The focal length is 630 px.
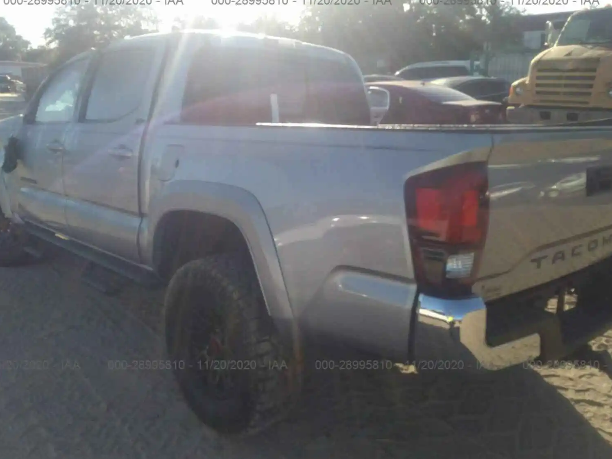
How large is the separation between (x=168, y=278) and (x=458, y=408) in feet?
5.48

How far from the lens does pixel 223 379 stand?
291 cm

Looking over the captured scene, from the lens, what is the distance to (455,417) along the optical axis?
314 centimetres

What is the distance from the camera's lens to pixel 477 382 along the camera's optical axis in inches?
137

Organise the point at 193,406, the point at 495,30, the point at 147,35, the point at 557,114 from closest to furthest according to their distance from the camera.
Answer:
the point at 193,406 < the point at 147,35 < the point at 557,114 < the point at 495,30

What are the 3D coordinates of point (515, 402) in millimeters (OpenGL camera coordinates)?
(1084, -896, -3279)

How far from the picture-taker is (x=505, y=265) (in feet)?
7.60

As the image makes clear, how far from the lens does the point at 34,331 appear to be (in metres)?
4.18

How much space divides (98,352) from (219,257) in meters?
1.43

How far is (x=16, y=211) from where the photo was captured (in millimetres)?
4975

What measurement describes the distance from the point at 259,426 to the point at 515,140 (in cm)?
159

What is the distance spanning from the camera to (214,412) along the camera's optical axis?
2.90 metres

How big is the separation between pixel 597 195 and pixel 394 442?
56.2 inches

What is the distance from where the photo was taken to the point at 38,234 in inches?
184

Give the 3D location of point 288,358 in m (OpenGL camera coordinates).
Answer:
(-0.07, -0.54, -2.65)

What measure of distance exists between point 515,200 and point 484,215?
8.0 inches

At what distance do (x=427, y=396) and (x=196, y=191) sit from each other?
63.9 inches

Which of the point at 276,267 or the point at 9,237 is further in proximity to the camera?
the point at 9,237

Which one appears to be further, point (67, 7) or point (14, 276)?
point (67, 7)

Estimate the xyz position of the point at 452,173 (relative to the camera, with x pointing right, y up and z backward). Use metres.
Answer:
(0.49, 0.19, -2.10)

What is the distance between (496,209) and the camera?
219 cm

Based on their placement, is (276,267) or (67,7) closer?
(276,267)

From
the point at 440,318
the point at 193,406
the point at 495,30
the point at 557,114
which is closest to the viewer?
the point at 440,318
